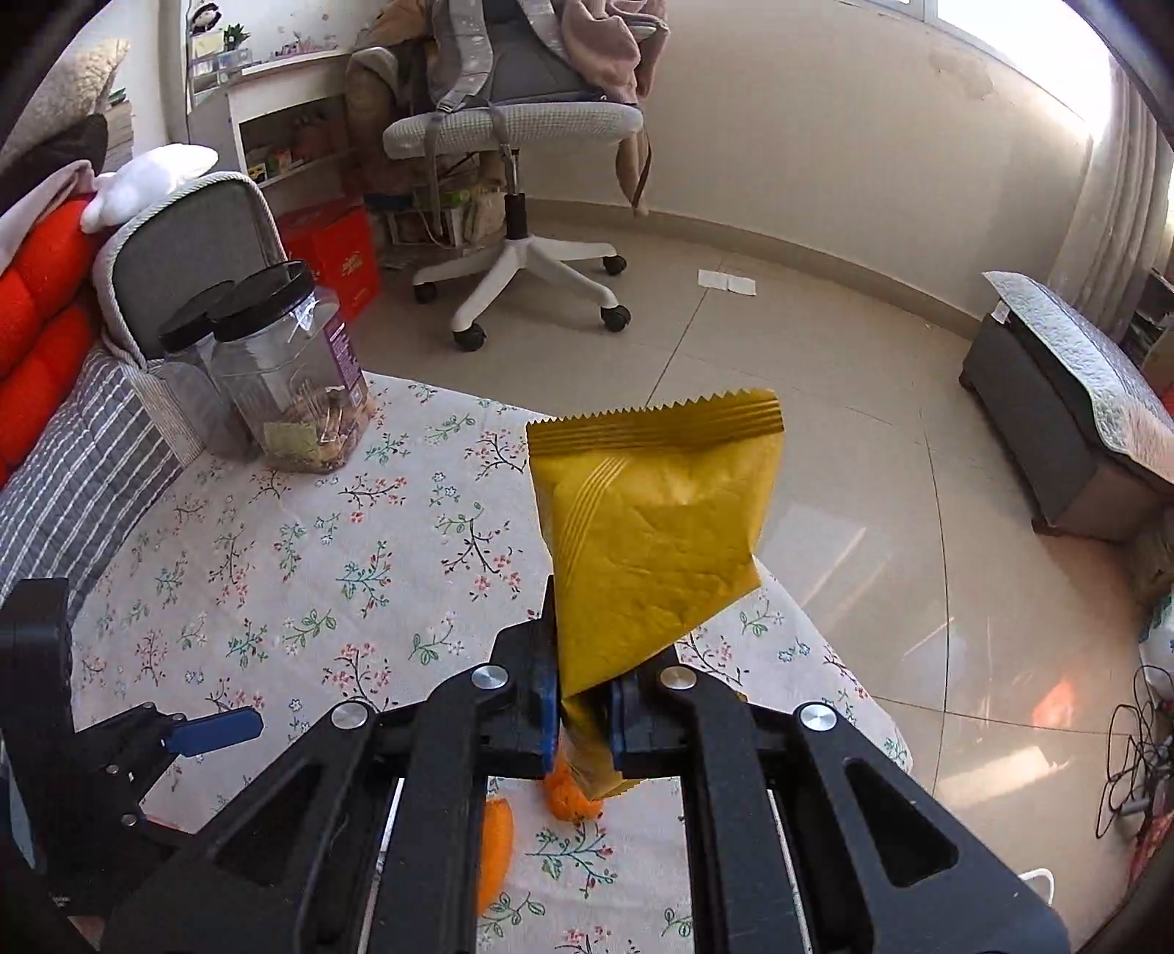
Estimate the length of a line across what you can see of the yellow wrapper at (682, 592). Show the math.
Actual size ≈ 3.9 cm
Endpoints: (556, 609), (759, 583)
Apparent size = √((759 − 556)² + (609 − 583)²) = 205 px
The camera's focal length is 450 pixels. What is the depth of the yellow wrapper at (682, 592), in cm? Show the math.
Depth = focal length × actual size / apparent size = 450 × 3.9 / 205 = 8.6 cm
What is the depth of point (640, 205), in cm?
100.1
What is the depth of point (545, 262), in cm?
95.3
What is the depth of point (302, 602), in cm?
26.1
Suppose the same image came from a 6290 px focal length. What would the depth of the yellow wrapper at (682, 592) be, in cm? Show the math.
Depth = focal length × actual size / apparent size = 6290 × 3.9 / 205 = 119.7 cm
